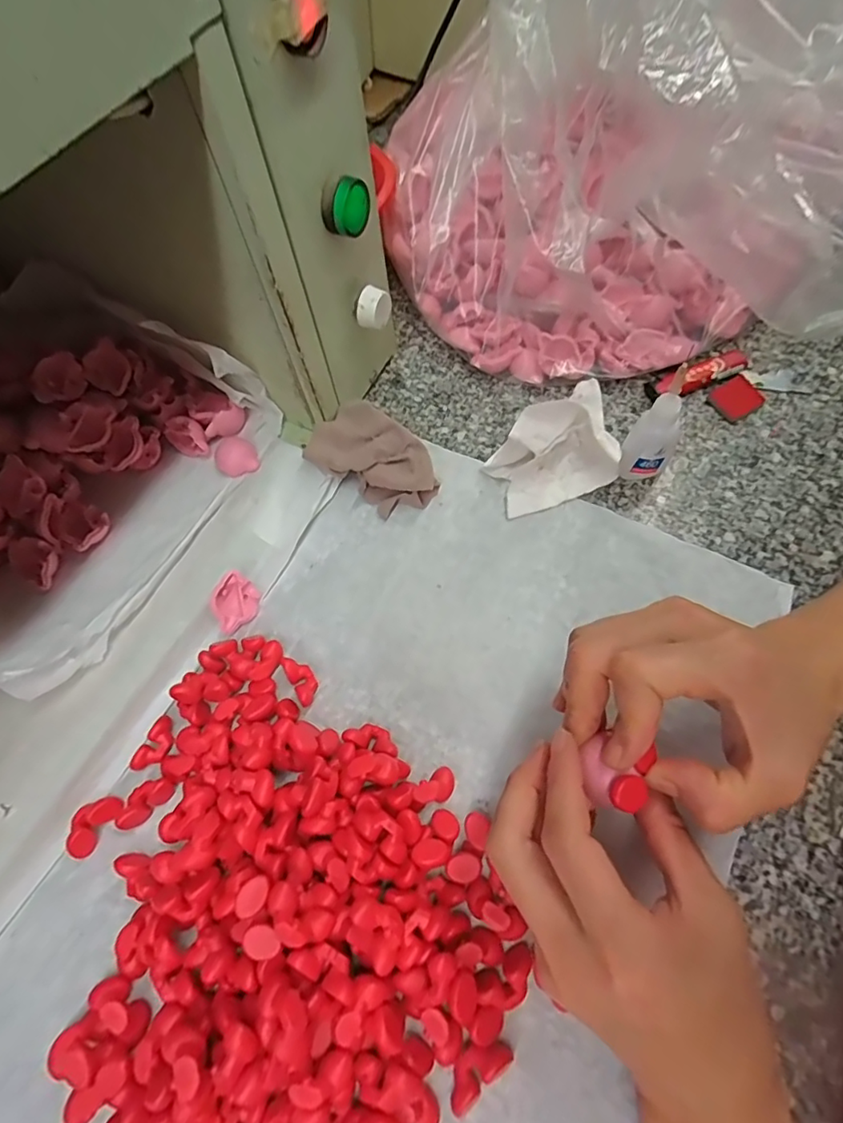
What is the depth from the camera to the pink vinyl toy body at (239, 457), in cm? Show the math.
Opposite edges: (213, 458), (259, 458)
Real size across the view: about 3.2 cm
Size in the image = 259 - 213 = 46 px
Focal length: about 530 px
Distance from the camera = focal length * real size / size in the image = 530 * 3.2 / 46 = 36.9 cm
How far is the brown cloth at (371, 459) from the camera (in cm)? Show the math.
Opposite edges: (320, 424), (426, 505)
Real size across the view: about 9.2 cm
Size in the image = sqrt((426 - 320)^2 + (505 - 424)^2) = 133 px
Distance from the camera = focal length * real size / size in the image = 530 * 9.2 / 133 = 36.7 cm
